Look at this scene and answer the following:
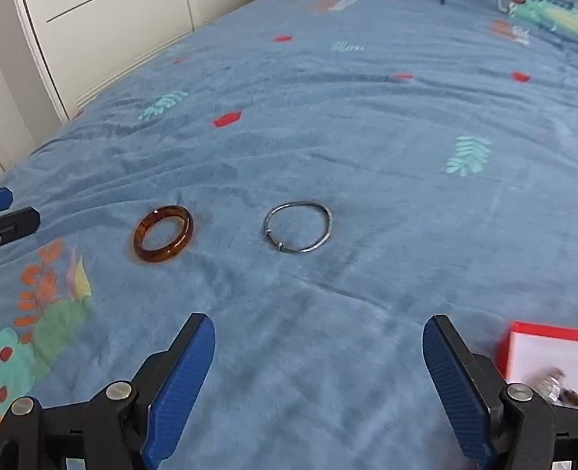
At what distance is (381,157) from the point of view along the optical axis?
1.383ft

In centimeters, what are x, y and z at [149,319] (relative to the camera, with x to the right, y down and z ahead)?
(-13.7, 8.2, 32.4)

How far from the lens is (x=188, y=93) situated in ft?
2.06

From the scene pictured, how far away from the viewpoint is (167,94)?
64.4cm

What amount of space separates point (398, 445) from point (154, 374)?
20.7 centimetres

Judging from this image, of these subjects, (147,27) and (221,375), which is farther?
(147,27)

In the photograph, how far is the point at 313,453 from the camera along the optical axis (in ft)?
0.74

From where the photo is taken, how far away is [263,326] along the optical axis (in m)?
0.30

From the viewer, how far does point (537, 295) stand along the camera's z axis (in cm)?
27.1

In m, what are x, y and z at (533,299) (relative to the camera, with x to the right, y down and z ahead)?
(0.222, 0.062, 0.270)

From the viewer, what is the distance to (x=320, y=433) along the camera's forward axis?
234 millimetres

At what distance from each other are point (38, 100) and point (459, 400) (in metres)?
1.45

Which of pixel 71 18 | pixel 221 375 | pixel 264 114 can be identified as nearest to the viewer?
pixel 221 375

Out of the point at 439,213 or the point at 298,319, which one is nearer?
the point at 298,319

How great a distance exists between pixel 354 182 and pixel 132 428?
362 mm

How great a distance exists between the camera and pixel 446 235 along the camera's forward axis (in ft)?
1.09

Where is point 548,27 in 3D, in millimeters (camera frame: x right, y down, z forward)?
(792, -648, 757)

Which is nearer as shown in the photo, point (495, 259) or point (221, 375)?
point (221, 375)

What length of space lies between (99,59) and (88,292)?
108.3 centimetres

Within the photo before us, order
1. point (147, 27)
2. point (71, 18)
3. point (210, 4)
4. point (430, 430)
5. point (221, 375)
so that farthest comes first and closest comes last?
1. point (210, 4)
2. point (147, 27)
3. point (71, 18)
4. point (221, 375)
5. point (430, 430)

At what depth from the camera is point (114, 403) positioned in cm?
7.0

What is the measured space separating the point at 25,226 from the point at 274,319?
21.4 centimetres

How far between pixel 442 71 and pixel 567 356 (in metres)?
0.55
